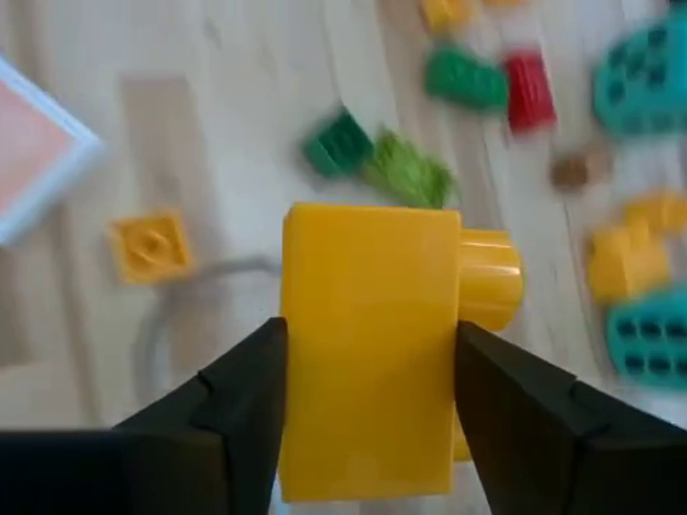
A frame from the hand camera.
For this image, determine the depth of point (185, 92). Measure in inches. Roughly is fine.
10 in

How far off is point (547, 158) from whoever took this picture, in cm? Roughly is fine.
40 cm

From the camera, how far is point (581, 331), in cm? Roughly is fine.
40 cm

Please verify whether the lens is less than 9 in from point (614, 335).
no

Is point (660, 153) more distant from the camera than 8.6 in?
yes

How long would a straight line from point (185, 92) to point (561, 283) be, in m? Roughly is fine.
0.32 m

